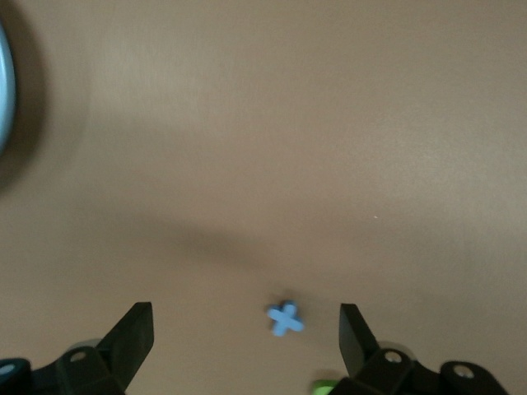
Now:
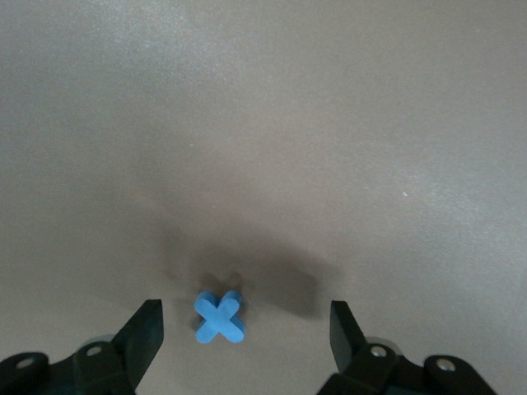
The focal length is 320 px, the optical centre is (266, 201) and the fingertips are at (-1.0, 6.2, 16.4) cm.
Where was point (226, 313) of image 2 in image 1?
[288, 314]
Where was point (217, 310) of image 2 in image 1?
[282, 313]
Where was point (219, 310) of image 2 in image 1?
[284, 313]
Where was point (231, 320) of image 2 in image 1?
[293, 318]
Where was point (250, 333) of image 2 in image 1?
[308, 324]
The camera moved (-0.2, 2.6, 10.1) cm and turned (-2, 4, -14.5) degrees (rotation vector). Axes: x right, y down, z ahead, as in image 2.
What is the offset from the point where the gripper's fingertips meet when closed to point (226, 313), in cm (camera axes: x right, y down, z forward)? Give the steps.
Match in image 1: (288, 314)
Lens distortion: small, but the point shifts too little to triangulate reliably
Estimated depth ≈ 15.3 cm
Right of the camera = (x - centre x) × depth / focal length = (226 - 266) × 15.3 / 320 = -1.9 cm
Down from the camera = (y - centre y) × depth / focal length = (313 - 201) × 15.3 / 320 = 5.4 cm
From the fingertips = (right, down, depth) - fingertips = (-1.9, 5.4, 15.3) - (-1.0, 6.2, 16.4) = (-0.9, -0.8, -1.1) cm
Would the fingertips close on that exact spot? yes
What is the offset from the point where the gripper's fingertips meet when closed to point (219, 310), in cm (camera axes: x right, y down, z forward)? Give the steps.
Match in image 1: (284, 313)
Lens distortion: small
With the camera's turn undone = (284, 313) rotated by (2, -4, 14.5) degrees = (235, 299)
Parallax in x = 235 - 219 = 16 px
Pixels from centre = 235 - 266 = -31 px
Depth = (focal length × move right - pixels from centre × move ahead) / parallax = (320 × (-0.2) - (-31) × 10.1) / 16 = (-64 - (-313.1)) / 16 = 249.1 / 16 = 15.6 cm
Right of the camera = (x - centre x) × depth / focal length = (219 - 266) × 15.6 / 320 = -2.3 cm
Down from the camera = (y - centre y) × depth / focal length = (310 - 201) × 15.6 / 320 = 5.3 cm
From the fingertips = (right, down, depth) - fingertips = (-2.3, 5.3, 15.6) - (-1.0, 6.2, 16.4) = (-1.3, -0.9, -0.8) cm
Would the fingertips close on that exact spot? yes
